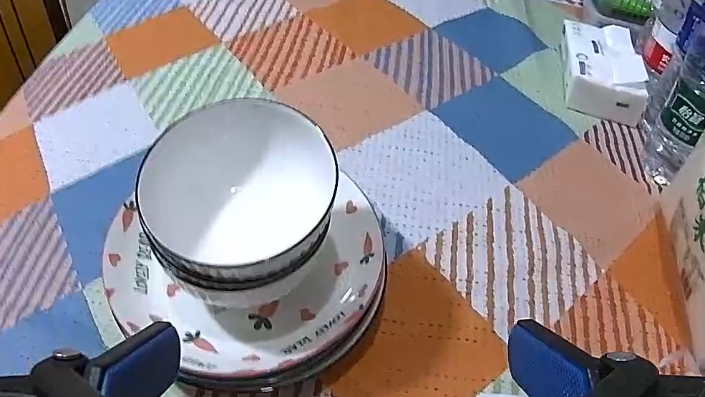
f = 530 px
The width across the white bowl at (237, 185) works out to 0.117 meters.
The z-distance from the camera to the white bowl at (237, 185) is 0.314 meters.
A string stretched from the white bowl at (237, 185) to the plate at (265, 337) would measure 0.103 meters.
